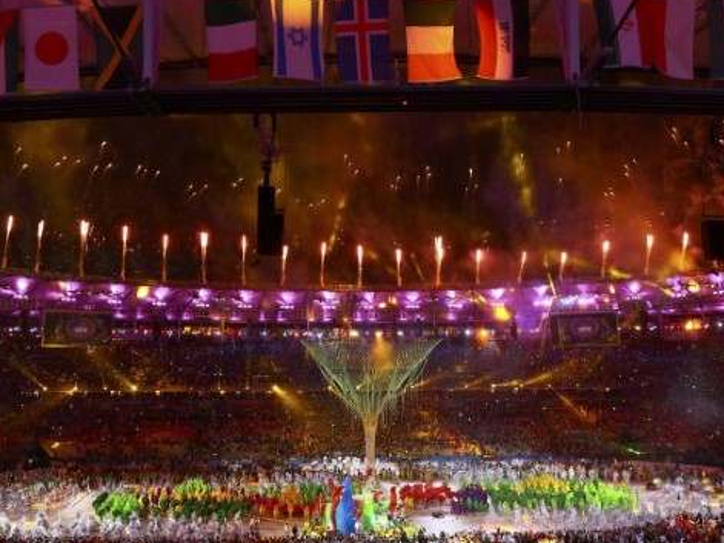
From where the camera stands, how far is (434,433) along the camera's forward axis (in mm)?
45696

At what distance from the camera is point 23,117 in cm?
879

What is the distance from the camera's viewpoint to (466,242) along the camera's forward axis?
5142 cm

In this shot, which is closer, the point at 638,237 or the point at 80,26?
the point at 80,26

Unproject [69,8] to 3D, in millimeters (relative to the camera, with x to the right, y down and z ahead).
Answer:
(-3886, -3491, 8962)

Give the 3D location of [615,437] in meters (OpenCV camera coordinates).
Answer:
(16.27, 10.70, 44.49)

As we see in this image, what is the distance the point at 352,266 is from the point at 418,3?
46222mm

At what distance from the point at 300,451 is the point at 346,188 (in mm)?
17695

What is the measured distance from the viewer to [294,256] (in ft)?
171

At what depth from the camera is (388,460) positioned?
1600 inches

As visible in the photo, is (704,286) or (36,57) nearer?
(36,57)

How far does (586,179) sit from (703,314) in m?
16.9

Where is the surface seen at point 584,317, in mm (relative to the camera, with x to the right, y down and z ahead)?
(11024, 2302, 34368)

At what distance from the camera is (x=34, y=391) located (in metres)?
45.9

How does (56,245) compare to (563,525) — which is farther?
(56,245)

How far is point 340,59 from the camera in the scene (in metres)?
8.95

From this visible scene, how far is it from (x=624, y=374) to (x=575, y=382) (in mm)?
3688

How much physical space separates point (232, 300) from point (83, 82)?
3211 cm

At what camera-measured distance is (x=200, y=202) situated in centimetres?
4652

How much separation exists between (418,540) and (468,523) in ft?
18.3

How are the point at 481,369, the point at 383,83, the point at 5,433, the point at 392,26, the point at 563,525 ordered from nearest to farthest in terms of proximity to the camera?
the point at 383,83 < the point at 392,26 < the point at 563,525 < the point at 5,433 < the point at 481,369

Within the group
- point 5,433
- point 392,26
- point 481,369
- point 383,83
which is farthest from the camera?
point 481,369

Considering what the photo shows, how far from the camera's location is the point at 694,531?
2124 centimetres
